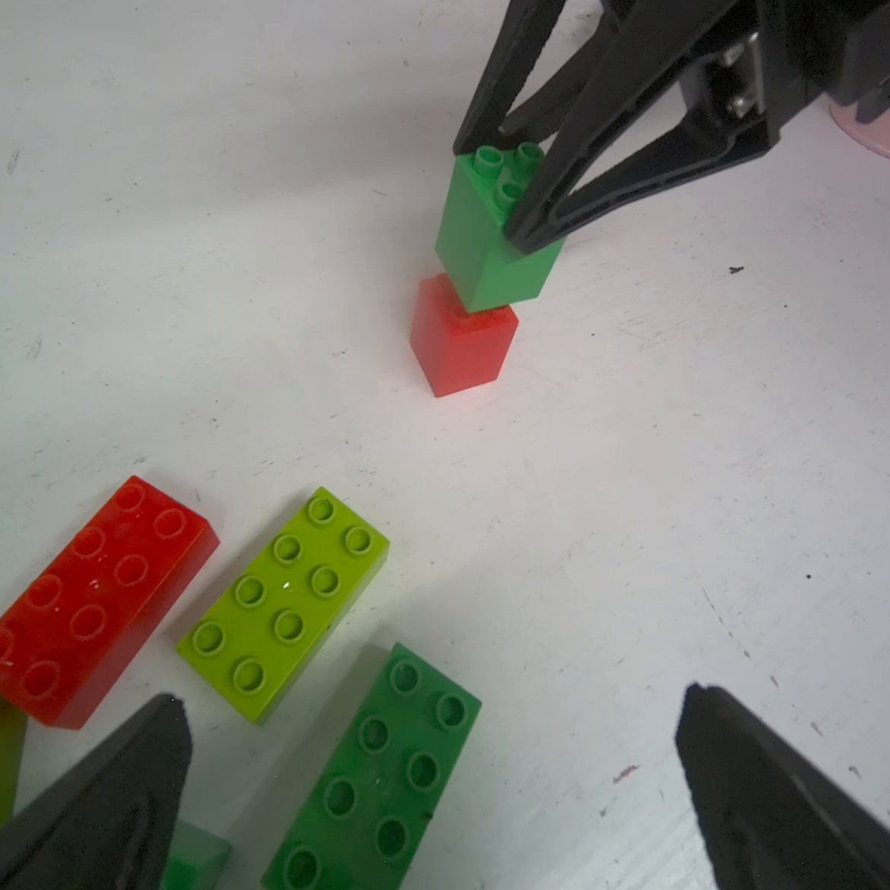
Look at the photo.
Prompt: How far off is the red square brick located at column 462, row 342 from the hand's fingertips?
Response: 0.135 meters

